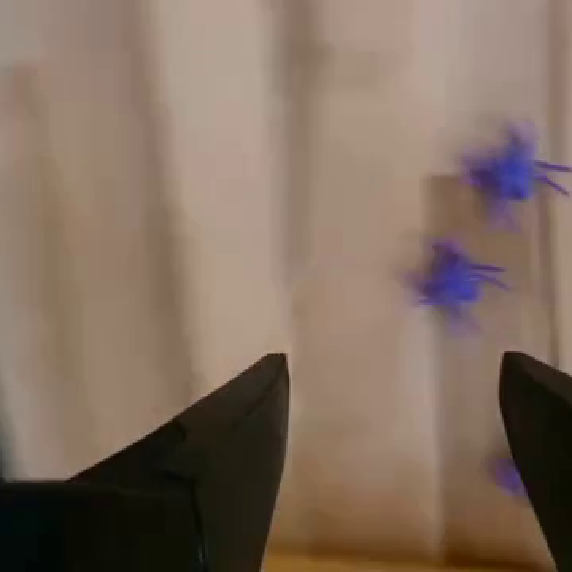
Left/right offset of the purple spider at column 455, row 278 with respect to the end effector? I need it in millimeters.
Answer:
Right by 24mm.
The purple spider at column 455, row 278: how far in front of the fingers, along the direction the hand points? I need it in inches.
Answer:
3in.
